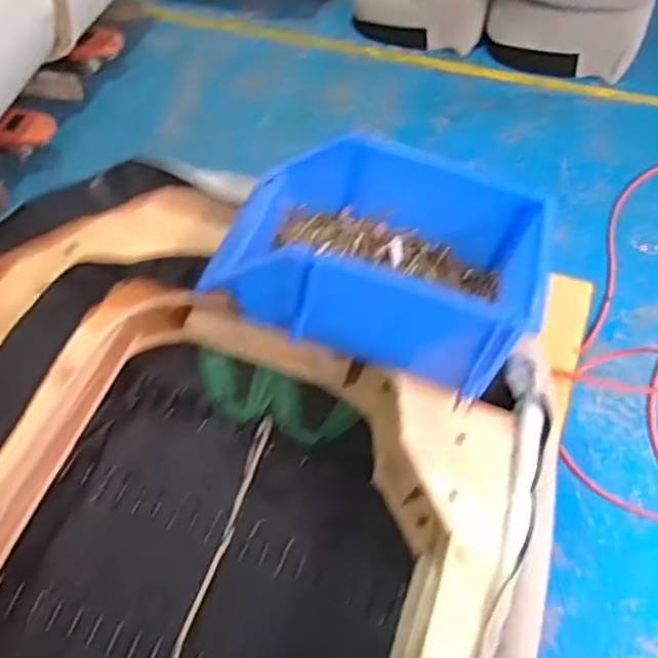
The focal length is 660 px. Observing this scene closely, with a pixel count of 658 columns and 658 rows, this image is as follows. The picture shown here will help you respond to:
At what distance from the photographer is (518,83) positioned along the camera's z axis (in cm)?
255.0

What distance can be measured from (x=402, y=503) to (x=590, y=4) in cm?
216.0

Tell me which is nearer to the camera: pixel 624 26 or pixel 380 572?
pixel 380 572

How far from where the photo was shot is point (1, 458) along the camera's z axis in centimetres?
62.5

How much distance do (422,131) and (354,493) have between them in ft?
5.451

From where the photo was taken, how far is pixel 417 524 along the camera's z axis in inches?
29.05

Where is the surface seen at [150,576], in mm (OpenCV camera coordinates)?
(-188, 260, 692)

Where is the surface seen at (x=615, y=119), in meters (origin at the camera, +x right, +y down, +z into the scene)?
(1.001, -0.732, 2.301)

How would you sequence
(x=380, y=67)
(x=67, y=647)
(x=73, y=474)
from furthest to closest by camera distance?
(x=380, y=67) → (x=73, y=474) → (x=67, y=647)

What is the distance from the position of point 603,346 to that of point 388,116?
113.9 centimetres

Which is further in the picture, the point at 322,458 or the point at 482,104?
the point at 482,104

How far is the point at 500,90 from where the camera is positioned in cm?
241.4

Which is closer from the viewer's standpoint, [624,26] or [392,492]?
[392,492]

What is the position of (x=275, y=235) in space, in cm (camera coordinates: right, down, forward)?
(-6.2, -10.8, 75.8)

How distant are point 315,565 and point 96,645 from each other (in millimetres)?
233

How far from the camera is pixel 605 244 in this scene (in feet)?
6.525

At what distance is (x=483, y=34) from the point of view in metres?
2.525

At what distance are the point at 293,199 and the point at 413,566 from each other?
1.431 feet

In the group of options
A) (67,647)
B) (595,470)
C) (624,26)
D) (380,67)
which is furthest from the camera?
(380,67)

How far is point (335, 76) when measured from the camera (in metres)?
2.558

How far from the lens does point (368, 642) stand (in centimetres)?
68.8

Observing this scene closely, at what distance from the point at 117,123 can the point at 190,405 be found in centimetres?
202.0

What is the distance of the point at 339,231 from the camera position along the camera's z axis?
2.539 ft
